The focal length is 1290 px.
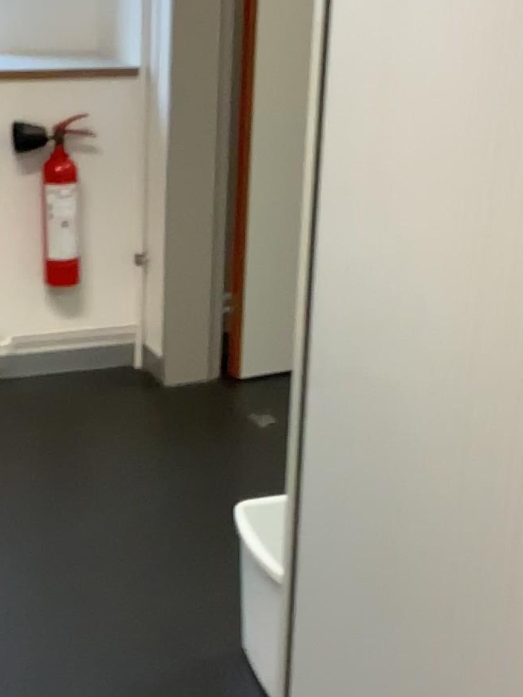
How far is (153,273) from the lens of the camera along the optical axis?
4.07 m

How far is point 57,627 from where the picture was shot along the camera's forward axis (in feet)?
8.80

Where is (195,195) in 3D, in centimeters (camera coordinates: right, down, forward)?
(-20, -47, 390)

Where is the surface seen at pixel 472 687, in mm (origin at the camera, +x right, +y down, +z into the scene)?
(259, 420, 1626)

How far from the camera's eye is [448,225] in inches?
62.9

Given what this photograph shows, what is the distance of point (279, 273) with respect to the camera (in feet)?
13.6

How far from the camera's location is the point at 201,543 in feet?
10.1

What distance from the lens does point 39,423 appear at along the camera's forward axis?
3.69 meters

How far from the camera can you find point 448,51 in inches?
61.9

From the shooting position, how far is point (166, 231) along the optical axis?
3.98 m

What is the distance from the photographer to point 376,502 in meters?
1.85
